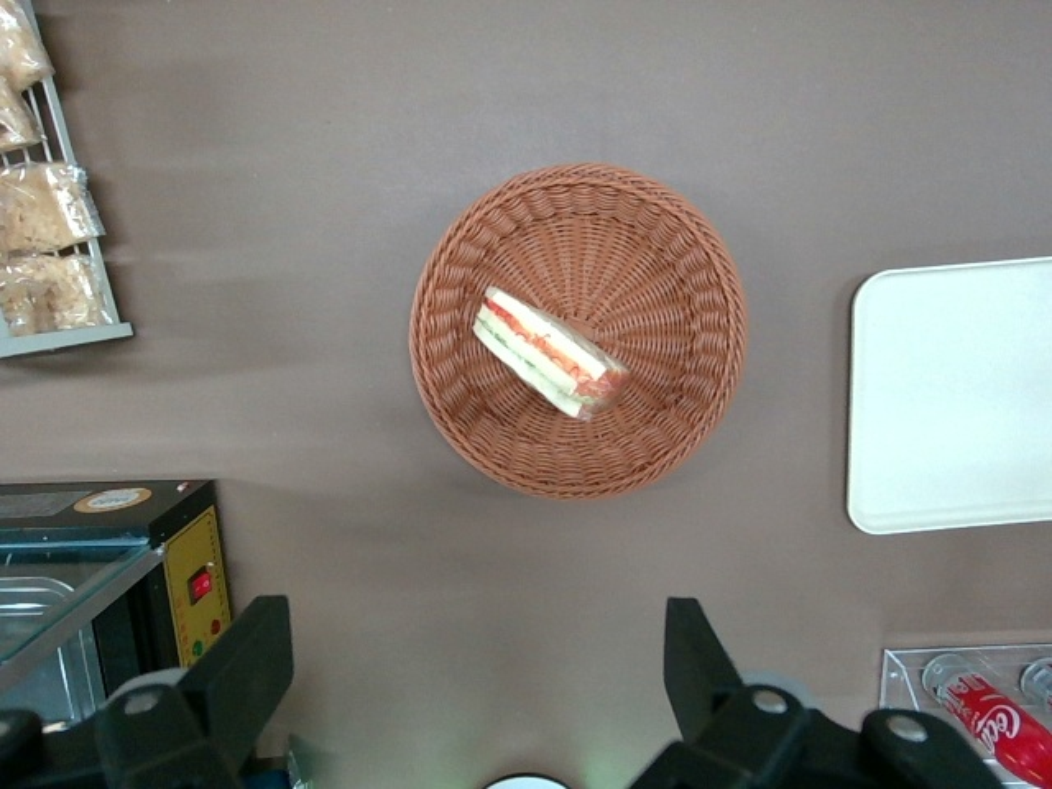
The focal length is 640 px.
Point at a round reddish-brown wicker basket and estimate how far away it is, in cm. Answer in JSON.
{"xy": [659, 247], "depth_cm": 57.9}
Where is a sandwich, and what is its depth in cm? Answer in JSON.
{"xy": [548, 355], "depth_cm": 51.5}
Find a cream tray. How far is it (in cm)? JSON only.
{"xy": [952, 396], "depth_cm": 62.5}
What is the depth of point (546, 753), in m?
0.714
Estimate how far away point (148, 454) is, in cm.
63.8
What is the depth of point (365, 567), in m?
0.664
